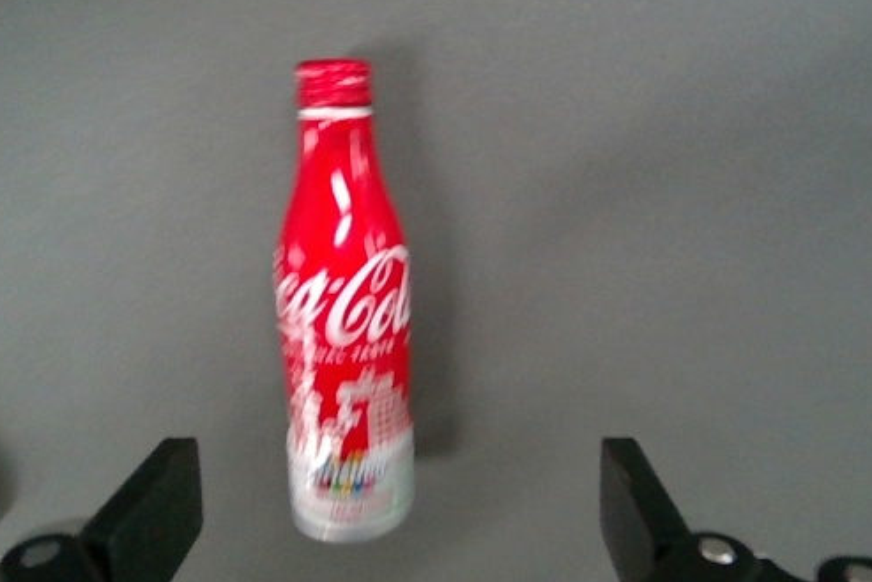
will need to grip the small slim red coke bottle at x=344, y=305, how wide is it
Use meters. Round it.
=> 0.05 meters
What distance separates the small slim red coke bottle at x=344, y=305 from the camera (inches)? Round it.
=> 9 inches
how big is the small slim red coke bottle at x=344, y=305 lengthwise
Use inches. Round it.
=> 7 inches
